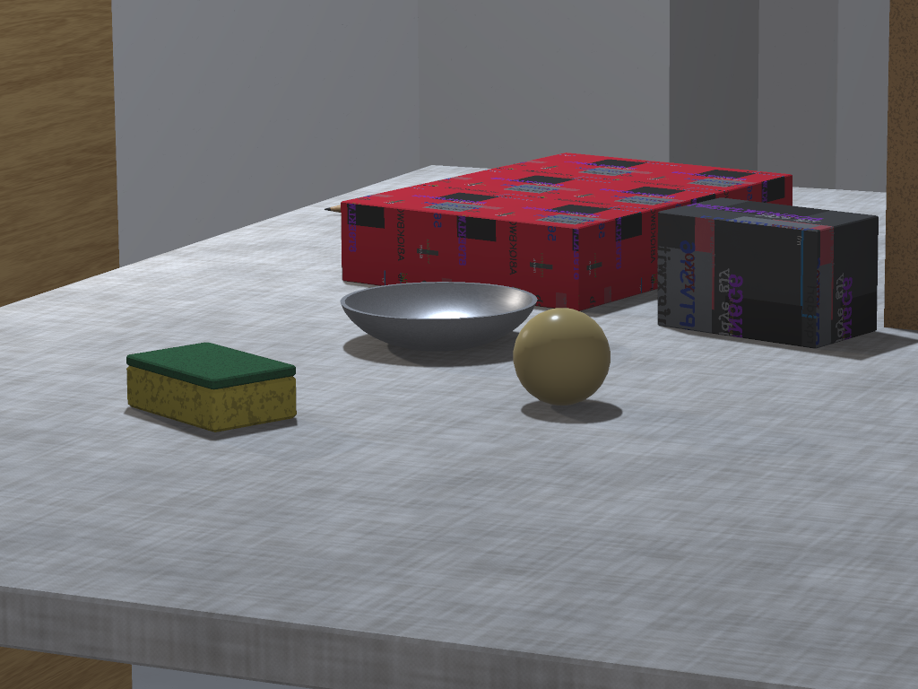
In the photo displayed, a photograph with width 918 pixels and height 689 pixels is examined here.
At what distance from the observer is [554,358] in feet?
6.163

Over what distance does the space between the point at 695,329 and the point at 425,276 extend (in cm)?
22.7

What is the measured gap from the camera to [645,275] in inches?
88.41

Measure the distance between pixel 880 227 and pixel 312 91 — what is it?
324.6cm

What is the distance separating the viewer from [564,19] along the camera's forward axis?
5.020m

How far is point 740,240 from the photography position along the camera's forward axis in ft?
6.833

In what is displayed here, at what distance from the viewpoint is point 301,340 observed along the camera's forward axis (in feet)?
6.890

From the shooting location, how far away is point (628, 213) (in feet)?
7.304

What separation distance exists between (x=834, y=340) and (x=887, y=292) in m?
0.067

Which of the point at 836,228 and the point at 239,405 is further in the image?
the point at 836,228

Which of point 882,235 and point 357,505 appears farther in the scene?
point 882,235

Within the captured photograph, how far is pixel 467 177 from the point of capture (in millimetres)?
2392

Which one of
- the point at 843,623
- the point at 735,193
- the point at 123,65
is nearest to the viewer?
the point at 843,623

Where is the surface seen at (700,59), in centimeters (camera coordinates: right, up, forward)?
(37.5, 44.2, 508.3)

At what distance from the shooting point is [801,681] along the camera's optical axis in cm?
138.9

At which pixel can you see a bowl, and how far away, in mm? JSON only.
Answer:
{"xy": [438, 301], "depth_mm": 2139}

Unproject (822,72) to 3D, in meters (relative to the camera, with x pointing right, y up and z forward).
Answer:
(0.711, 0.532, 6.396)

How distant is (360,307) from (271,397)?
25.0 cm
